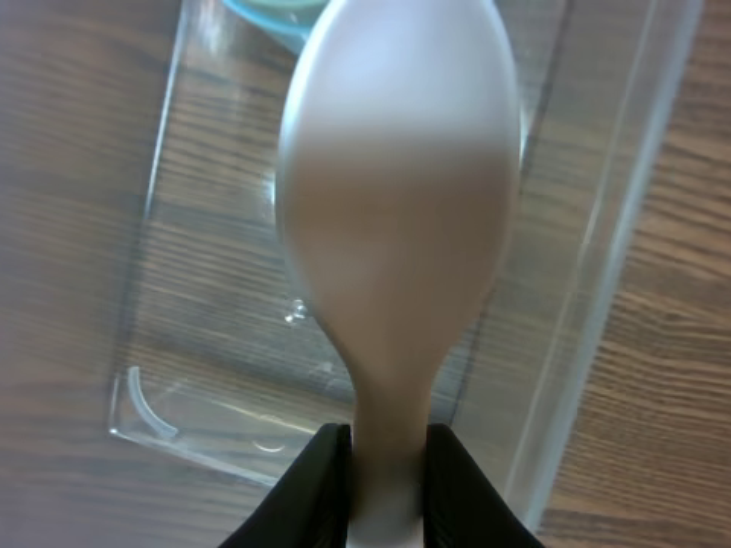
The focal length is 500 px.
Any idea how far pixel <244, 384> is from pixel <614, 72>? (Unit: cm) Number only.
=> 21.1
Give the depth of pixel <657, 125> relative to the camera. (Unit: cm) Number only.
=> 19.8
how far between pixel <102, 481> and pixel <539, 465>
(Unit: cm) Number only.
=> 21.2
